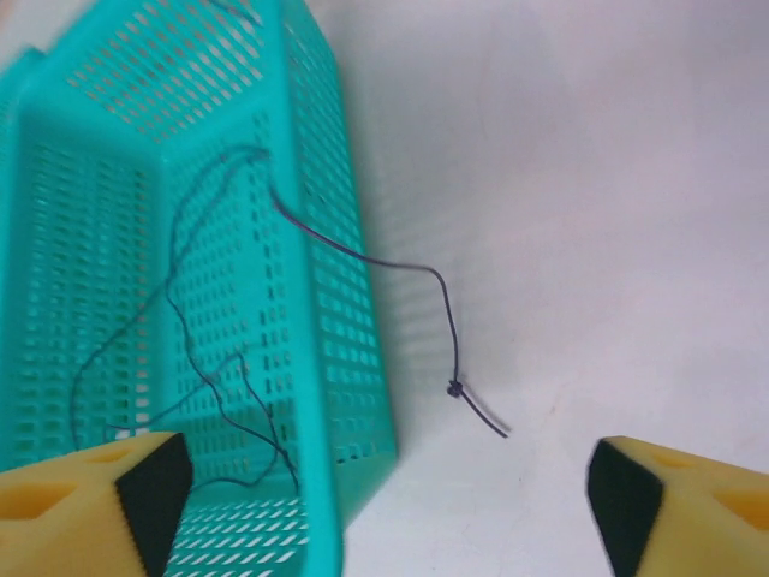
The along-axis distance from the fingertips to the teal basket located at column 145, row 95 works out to 31.0 centimetres.
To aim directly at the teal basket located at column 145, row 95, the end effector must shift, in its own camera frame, up.
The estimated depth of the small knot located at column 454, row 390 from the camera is 23.7 centimetres.
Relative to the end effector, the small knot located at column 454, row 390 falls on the right.
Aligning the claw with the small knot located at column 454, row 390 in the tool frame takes 3.4 centimetres to the right and 7.9 centimetres down.
